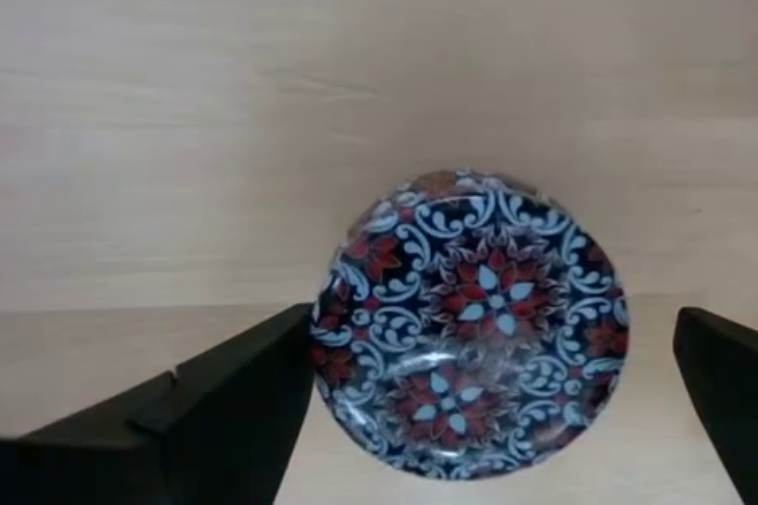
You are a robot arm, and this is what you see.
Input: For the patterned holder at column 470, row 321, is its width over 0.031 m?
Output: yes
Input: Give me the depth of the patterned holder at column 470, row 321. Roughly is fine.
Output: roughly 10 cm
